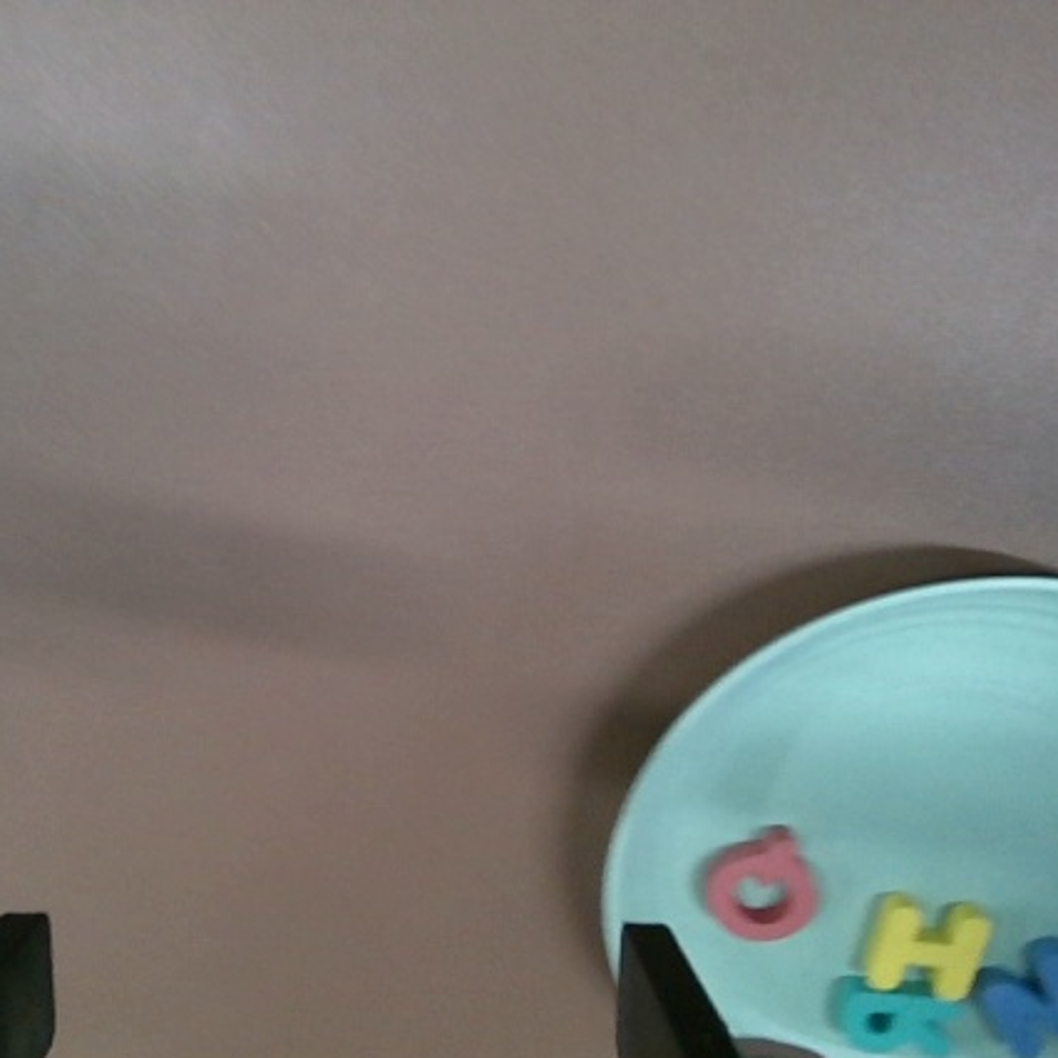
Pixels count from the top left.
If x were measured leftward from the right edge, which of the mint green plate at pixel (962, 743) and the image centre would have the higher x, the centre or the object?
The centre.
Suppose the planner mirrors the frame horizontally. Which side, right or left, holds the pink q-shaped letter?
Left.
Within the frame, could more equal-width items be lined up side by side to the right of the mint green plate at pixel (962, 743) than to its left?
No.
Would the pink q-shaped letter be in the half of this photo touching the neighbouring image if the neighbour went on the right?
Yes.
